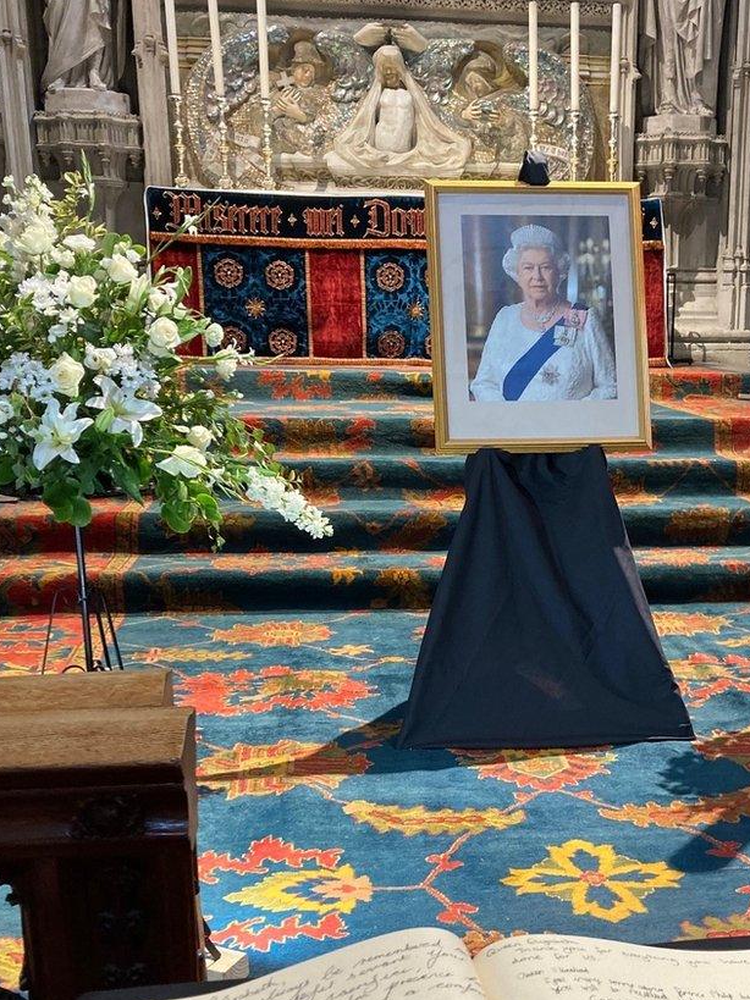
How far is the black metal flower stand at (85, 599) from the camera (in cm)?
226.4
